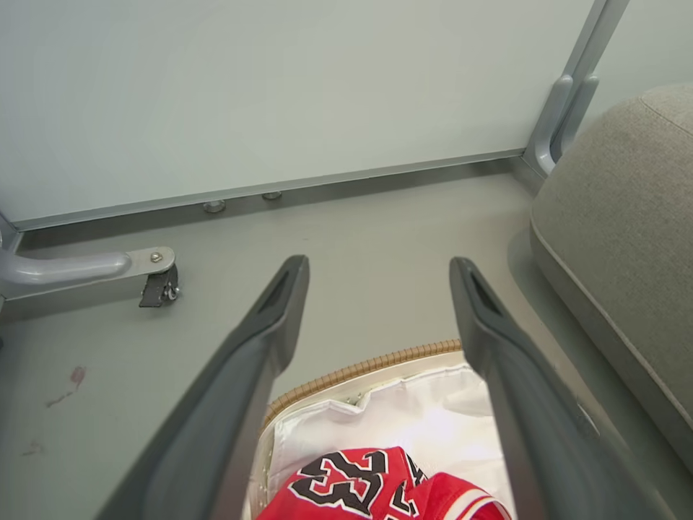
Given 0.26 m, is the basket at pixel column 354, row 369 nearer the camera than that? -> No.
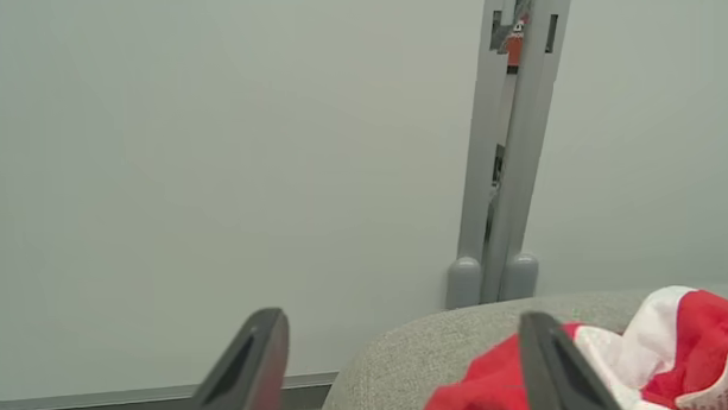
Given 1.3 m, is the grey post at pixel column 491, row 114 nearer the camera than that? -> Yes.
